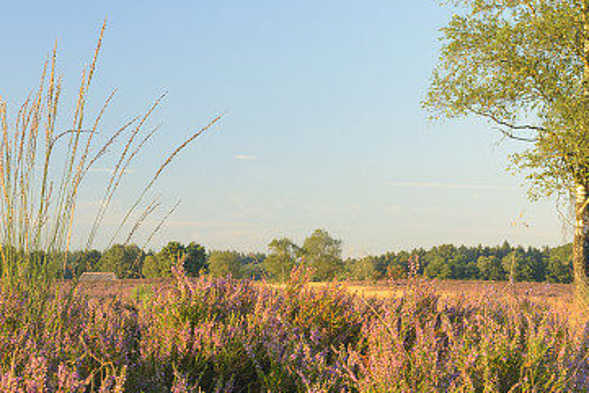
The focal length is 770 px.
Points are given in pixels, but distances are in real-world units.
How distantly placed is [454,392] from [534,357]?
69 cm

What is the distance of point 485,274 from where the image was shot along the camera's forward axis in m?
31.5

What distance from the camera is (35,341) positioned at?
13.3ft

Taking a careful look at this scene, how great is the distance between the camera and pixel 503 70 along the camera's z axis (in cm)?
1787

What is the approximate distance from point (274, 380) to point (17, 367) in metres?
1.22

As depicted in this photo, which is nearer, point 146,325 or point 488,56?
point 146,325

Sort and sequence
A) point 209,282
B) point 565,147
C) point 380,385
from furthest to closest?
point 565,147 > point 209,282 > point 380,385

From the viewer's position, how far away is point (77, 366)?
365 centimetres

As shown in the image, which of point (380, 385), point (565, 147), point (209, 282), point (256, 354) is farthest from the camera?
point (565, 147)

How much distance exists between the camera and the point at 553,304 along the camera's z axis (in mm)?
7331

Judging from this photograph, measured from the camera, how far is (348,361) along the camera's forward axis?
3942 millimetres

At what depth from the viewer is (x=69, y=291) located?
504 centimetres

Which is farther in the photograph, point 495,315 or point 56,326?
point 495,315

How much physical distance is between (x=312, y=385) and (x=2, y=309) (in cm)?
187

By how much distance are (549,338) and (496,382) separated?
1.04 m

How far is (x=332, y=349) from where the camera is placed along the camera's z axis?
420 cm

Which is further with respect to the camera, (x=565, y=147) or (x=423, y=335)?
(x=565, y=147)

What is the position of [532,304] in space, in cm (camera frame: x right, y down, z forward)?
(191, 84, 628)

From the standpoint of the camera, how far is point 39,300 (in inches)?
186

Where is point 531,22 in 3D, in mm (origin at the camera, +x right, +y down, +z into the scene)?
(5502, -4060, 17434)

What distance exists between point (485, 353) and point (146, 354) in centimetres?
167

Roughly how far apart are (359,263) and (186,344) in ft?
12.0

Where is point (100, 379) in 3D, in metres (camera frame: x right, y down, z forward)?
(-0.95, 0.88, 3.92)
